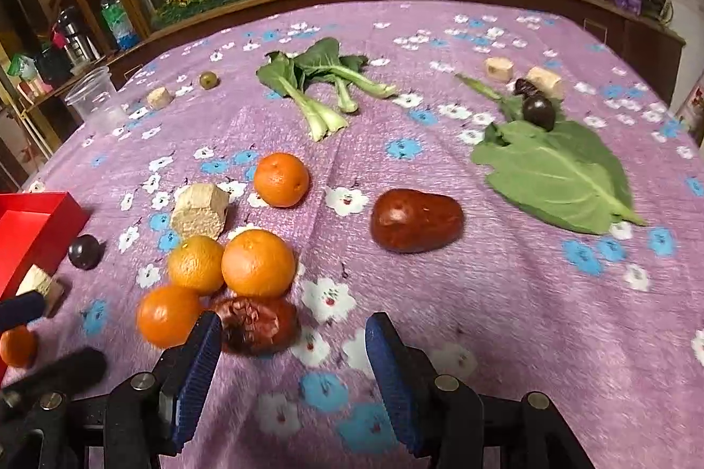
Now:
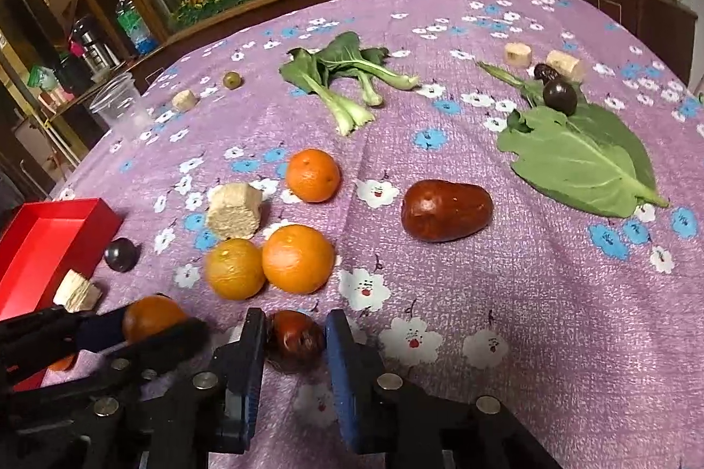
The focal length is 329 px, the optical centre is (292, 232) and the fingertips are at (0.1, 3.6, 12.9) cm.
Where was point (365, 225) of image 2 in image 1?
[332, 233]
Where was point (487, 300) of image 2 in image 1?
[456, 314]
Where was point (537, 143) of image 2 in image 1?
[513, 157]
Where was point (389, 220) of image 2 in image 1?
[357, 229]
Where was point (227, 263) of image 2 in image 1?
[187, 265]
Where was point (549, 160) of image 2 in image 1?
[524, 174]
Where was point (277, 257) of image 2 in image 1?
[236, 262]
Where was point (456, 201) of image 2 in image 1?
[426, 212]
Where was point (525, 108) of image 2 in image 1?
[503, 122]
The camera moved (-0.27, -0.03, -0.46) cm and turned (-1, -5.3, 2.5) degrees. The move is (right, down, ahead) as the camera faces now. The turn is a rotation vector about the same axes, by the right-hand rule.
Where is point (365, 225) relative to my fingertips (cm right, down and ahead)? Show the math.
Match in image 1: (332, 233)
Lens distortion: small
Corrected for the turn = (332, 233) rotated by (1, 5.3, -2.5) degrees = (363, 225)
Shift in x = 363 - 365 = -2 px, too small to triangulate
Depth by eye: about 17.9 cm
Right of the camera = (x - centre x) * depth / focal length = (365 - 292) * 17.9 / 329 = 4.0 cm
Down from the camera = (y - centre y) * depth / focal length = (225 - 232) * 17.9 / 329 = -0.4 cm
Offset = (right, down, depth) - fingertips = (4.0, -0.4, 17.9) - (0.1, 3.6, 12.9) = (3.9, -4.0, 5.0) cm
Between the fingers? no
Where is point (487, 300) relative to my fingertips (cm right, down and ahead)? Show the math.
Match in image 1: (456, 314)
Lens distortion: too large to triangulate
Depth by eye: about 12.7 cm
Right of the camera: about 8.8 cm
Down from the camera: about 3.1 cm
Offset = (right, down, depth) - fingertips = (8.8, 3.1, 12.7) - (0.1, 3.6, 12.9) = (8.7, -0.5, -0.2) cm
Between the fingers? no
